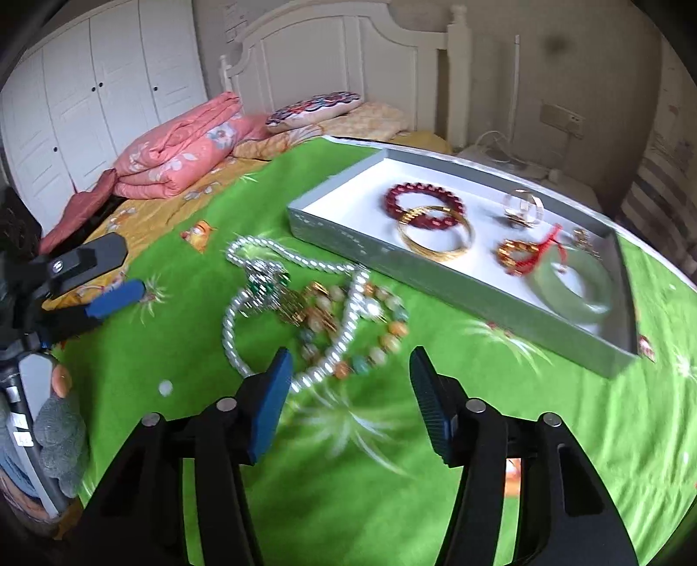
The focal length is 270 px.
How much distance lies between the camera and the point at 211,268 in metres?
0.216

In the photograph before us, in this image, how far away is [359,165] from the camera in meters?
0.270

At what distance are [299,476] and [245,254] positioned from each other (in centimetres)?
18.2

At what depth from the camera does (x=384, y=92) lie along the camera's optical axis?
865 millimetres

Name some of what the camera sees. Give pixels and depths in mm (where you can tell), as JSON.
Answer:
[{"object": "patterned pillow", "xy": [314, 109], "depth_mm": 749}, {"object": "green-stoned brooch", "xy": [272, 283], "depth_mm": 182}, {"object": "jade bangle", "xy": [571, 283]}, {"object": "green cloth", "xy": [349, 470], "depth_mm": 108}, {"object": "gold bangle", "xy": [436, 235]}, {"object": "white pearl necklace", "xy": [353, 305]}]

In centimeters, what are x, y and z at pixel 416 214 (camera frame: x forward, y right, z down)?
(22.2, 5.7, -6.4)

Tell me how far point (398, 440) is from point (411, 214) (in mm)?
175

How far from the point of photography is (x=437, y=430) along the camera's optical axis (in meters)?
0.075

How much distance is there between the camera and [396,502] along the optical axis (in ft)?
0.312

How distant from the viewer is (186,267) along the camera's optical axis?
221mm

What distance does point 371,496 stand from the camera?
99mm

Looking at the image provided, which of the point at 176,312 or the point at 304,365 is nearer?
the point at 304,365

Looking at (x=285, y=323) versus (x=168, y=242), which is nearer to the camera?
(x=285, y=323)

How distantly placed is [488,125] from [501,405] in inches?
39.10

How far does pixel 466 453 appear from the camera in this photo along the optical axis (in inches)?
2.40

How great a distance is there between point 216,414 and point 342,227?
5.80 inches

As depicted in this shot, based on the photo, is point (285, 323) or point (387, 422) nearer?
point (387, 422)

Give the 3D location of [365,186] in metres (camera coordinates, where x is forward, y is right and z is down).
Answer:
(0.277, 0.016, -0.109)
